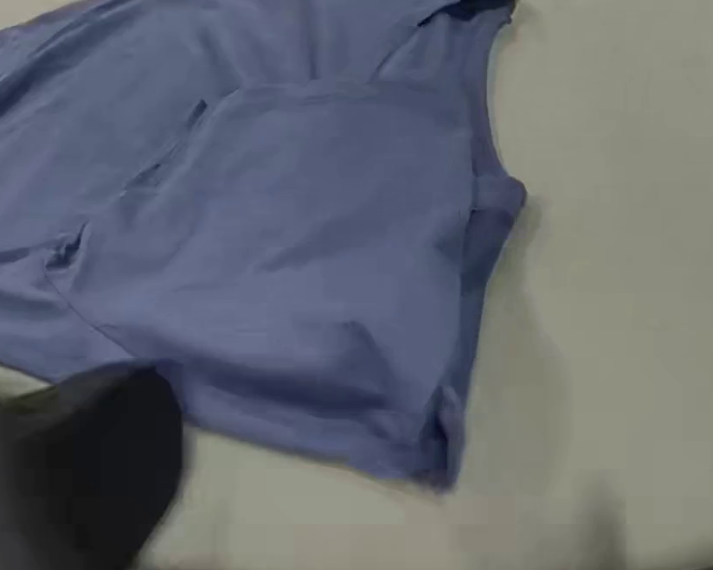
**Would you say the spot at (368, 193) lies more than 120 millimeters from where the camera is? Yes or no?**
yes

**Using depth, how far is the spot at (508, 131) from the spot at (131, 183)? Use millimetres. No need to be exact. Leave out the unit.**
219

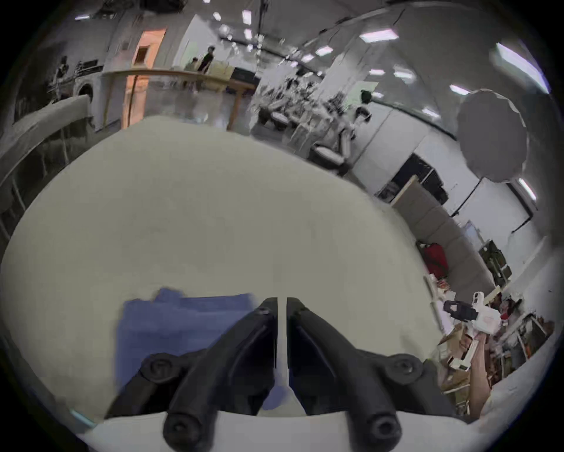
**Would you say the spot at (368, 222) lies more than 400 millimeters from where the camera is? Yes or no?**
yes

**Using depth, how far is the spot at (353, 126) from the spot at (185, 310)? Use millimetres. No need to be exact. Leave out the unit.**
2677

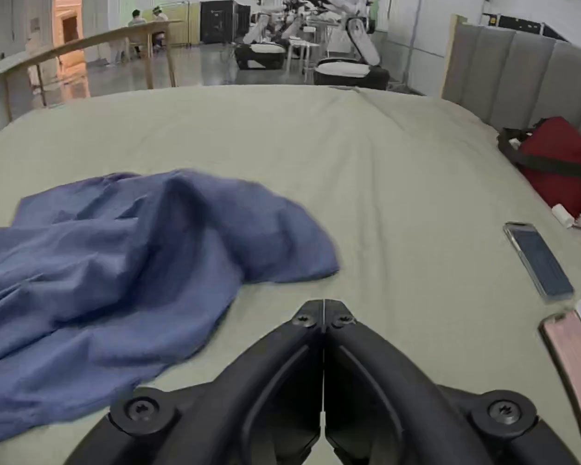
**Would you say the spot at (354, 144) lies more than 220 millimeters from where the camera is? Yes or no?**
yes

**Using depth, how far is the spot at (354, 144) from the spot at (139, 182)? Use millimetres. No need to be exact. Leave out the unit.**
382

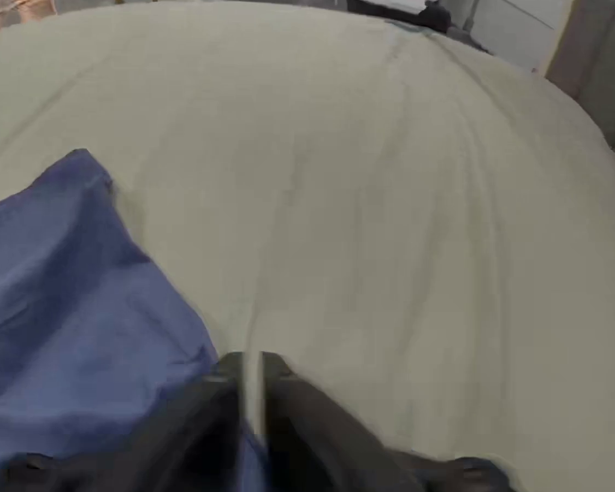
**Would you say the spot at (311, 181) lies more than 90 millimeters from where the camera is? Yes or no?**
yes

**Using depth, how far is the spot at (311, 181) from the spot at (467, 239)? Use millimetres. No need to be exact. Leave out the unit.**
122

